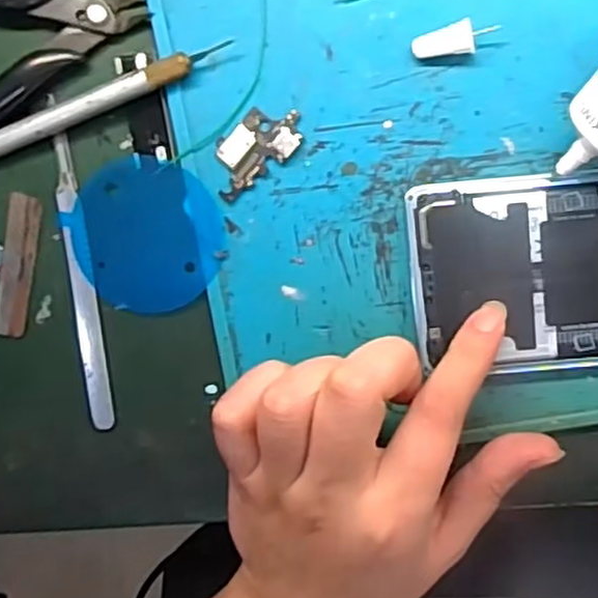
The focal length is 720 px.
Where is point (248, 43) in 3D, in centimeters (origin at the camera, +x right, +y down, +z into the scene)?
(-1.8, -9.6, 27.8)

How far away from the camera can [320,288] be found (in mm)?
285

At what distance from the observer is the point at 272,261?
28.8 centimetres

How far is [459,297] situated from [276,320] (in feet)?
0.243

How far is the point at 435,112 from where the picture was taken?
268mm

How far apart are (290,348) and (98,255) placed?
8.4 cm

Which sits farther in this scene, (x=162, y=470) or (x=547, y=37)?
(x=162, y=470)

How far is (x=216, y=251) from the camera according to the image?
289mm

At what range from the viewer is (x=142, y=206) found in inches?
11.55

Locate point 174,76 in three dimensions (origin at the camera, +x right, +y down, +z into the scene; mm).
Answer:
(-44, -82, 276)

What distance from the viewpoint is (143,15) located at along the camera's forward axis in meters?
0.284

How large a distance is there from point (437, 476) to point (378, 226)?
3.86 inches

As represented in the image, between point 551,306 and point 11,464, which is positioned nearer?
point 551,306

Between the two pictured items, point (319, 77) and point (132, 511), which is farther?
point (132, 511)

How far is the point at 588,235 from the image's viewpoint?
0.840 feet

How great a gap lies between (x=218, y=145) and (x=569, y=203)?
0.136 m

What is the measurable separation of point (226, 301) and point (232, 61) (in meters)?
0.092

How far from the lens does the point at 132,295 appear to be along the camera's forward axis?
301 millimetres

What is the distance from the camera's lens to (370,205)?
0.278m

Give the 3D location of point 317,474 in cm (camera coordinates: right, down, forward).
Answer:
(0.7, 5.8, 23.9)
